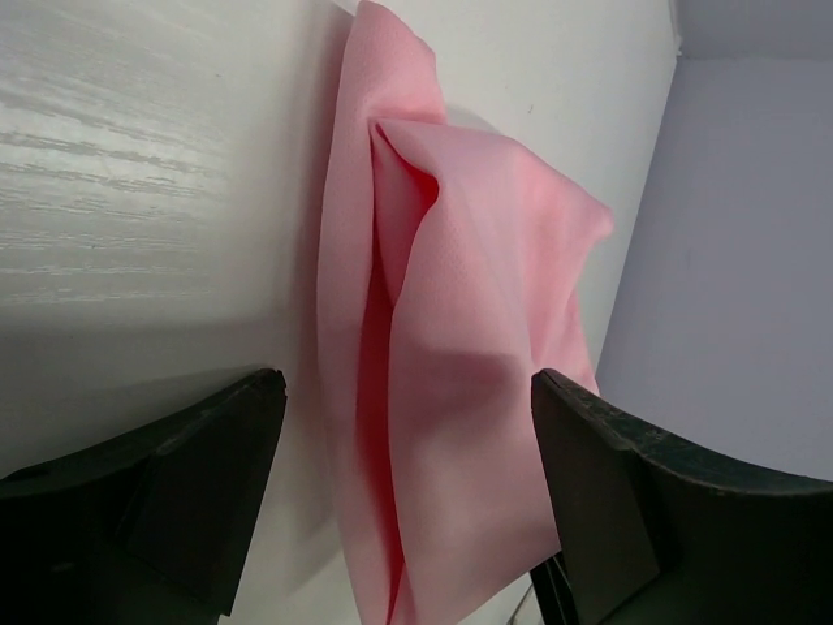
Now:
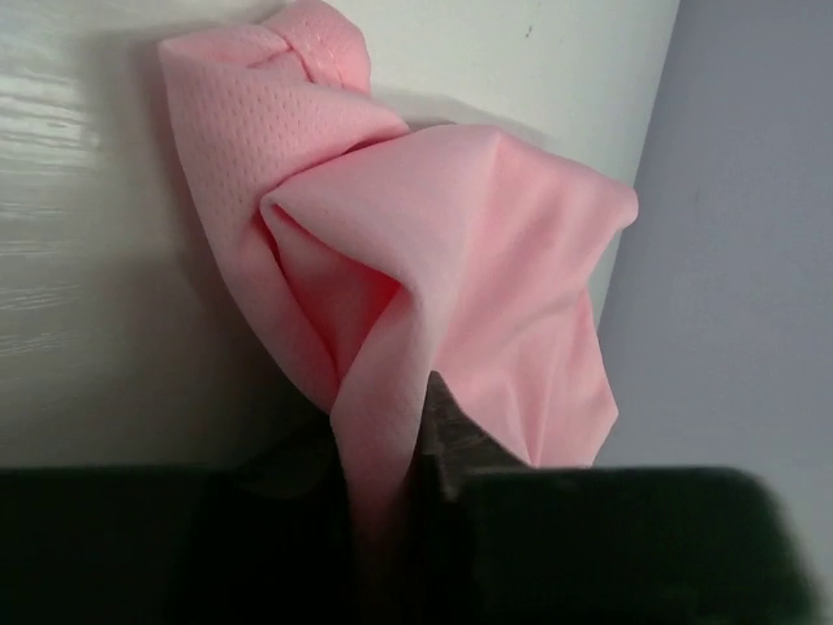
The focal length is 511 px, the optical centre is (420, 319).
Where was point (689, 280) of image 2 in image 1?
[679, 327]
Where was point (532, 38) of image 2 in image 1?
[530, 114]
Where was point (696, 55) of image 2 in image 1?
[684, 131]
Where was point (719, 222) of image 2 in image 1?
[705, 275]
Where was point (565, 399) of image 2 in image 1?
hidden
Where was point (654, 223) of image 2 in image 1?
[647, 274]
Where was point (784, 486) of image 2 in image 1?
on the gripper
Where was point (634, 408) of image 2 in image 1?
hidden
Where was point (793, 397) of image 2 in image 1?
[775, 439]
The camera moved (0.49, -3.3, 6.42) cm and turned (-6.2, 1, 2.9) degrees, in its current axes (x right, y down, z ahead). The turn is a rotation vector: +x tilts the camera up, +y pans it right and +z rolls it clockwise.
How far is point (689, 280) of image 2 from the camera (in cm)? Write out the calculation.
In image 1: (679, 327)
Lens distortion: small
With the camera's turn undone = (679, 327) rotated by (6.2, -1, -2.9) degrees = (668, 259)
Disparity in x = 668 - 689 = -21 px
Pixels from centre = 668 - 420 = 248 px
Depth = (focal length * move right - pixels from centre * move ahead) / disparity = (511 * 0.49 - 248 * 6.42) / (-21) = (250.39 - 1592.16) / (-21) = -1341.77 / (-21) = 63.9 cm
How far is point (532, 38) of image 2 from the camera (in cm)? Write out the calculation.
In image 1: (530, 114)
Lens distortion: small
With the camera's turn undone = (530, 114) rotated by (6.2, -1, -2.9) degrees = (514, 42)
Disparity in x = 514 - 532 = -18 px
Pixels from centre = 514 - 420 = 94 px
Depth = (focal length * move right - pixels from centre * move ahead) / disparity = (511 * 0.49 - 94 * 6.42) / (-18) = (250.39 - 603.48) / (-18) = -353.09 / (-18) = 19.6 cm
